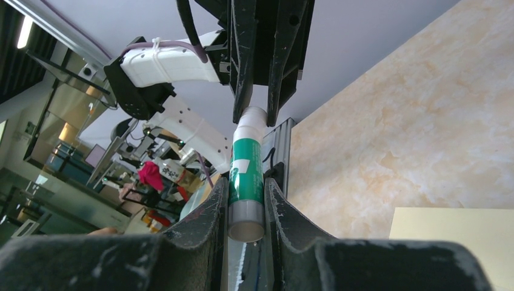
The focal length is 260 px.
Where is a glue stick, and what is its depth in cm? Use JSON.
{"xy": [246, 184], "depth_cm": 13.4}
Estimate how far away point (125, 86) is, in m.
0.443
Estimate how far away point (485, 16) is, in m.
0.473
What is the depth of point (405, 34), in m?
0.668
